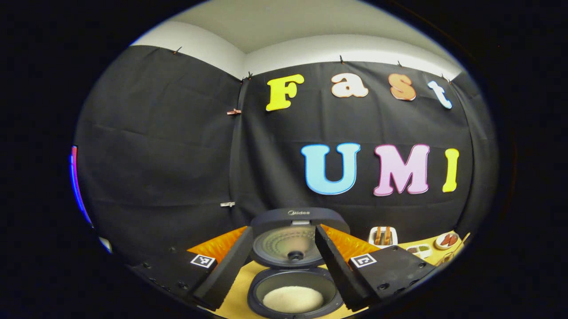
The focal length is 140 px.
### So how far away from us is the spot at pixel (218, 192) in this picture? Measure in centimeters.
79.7 centimeters

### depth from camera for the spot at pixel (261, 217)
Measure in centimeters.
23.9 centimeters

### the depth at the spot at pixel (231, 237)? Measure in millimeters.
112 millimeters

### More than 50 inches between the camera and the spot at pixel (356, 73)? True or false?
false

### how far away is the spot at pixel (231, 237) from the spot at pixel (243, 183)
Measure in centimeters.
81.8 centimeters

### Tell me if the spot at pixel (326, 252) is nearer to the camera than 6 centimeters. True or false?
false

